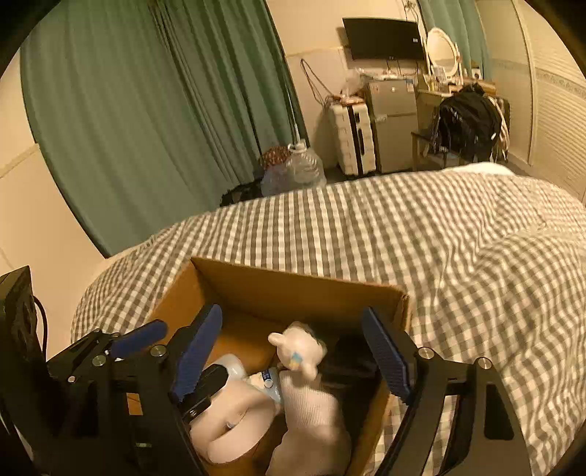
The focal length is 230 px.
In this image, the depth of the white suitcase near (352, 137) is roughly 155 cm.
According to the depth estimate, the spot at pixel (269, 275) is 19 cm from the camera.
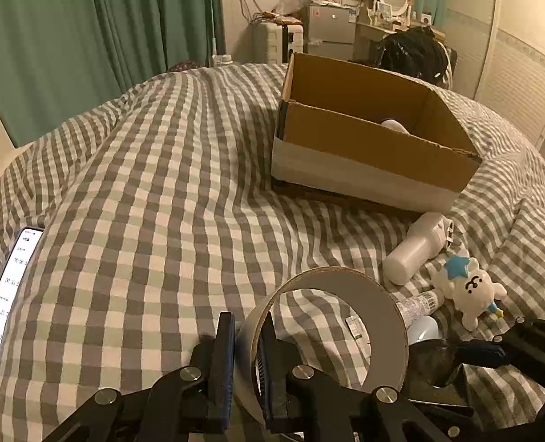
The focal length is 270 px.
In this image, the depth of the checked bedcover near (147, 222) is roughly 16 cm.
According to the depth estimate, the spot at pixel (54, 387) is 7 cm from the camera.
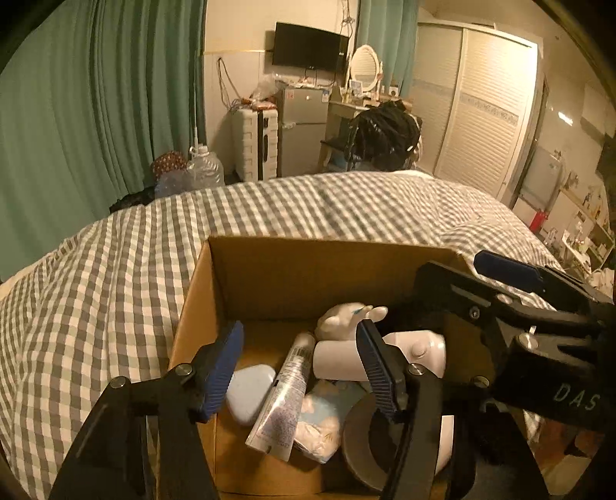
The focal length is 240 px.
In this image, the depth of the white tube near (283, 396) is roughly 16 cm.
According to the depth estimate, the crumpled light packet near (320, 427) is 15 cm from the camera.
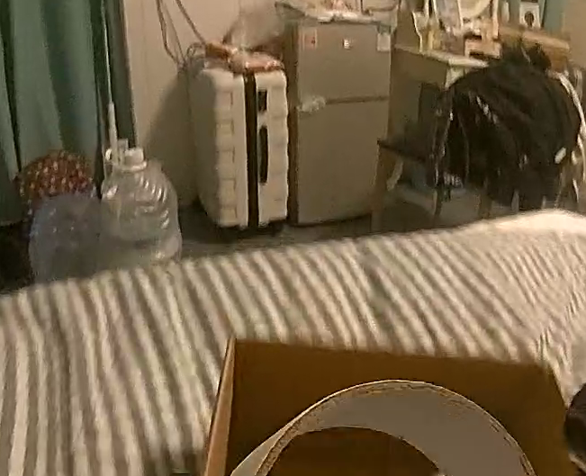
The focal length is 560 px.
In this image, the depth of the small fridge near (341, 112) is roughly 208 cm.
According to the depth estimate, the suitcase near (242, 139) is 194 cm from the camera.
